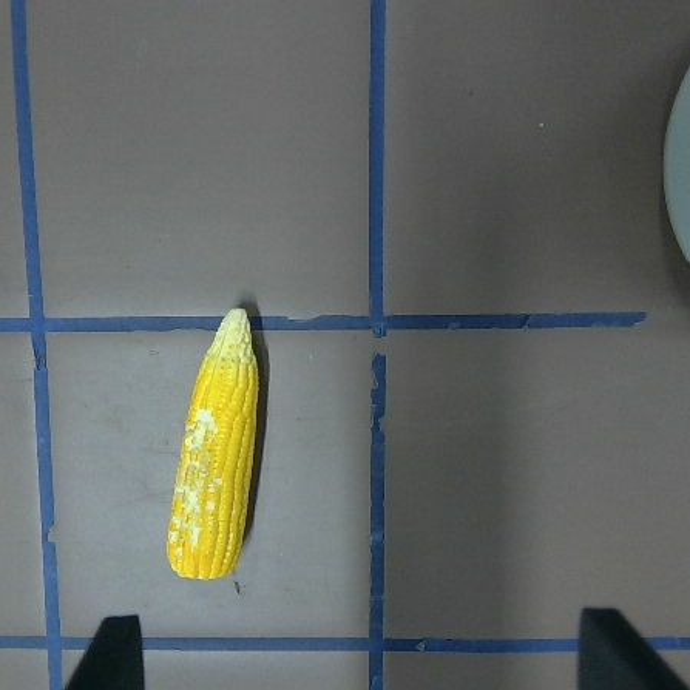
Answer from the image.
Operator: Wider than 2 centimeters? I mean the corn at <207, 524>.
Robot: Yes.
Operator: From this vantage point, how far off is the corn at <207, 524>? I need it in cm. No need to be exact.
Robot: 47 centimeters.
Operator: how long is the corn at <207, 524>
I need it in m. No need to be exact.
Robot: 0.18 meters.
